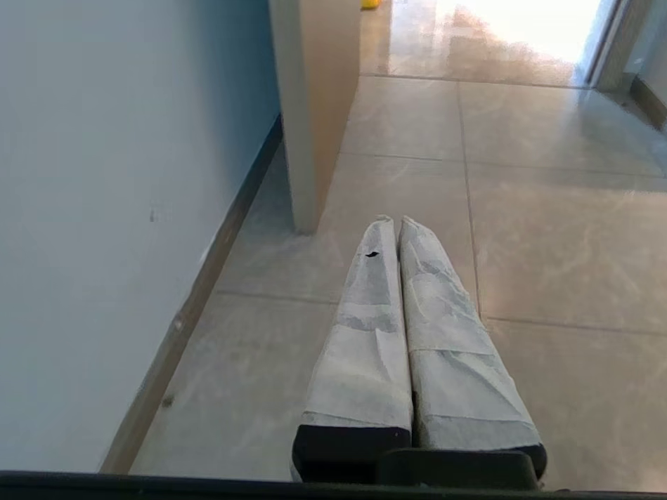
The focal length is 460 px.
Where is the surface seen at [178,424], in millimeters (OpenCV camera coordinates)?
(-275, 311, 815)

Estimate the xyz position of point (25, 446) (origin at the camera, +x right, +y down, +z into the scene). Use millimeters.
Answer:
(-366, 235, 552)

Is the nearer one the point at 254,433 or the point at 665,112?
the point at 254,433

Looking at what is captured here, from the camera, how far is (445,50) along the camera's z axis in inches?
83.13

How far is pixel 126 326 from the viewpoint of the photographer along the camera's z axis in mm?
742

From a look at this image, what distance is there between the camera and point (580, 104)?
1.703 metres

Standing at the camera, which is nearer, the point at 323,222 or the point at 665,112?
the point at 323,222

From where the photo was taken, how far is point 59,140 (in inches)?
22.05

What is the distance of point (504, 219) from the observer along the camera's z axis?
1.215 m

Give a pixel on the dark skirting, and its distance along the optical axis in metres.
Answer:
[197,298], 0.973 metres

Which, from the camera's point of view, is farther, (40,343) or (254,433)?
(254,433)

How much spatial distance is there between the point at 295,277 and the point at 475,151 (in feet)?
2.548

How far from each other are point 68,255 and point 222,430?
15.83 inches

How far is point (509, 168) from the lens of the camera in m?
1.394

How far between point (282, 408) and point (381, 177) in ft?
2.537

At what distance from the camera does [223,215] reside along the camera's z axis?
3.679 ft

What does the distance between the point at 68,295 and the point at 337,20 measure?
0.945 metres

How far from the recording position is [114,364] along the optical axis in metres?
0.716
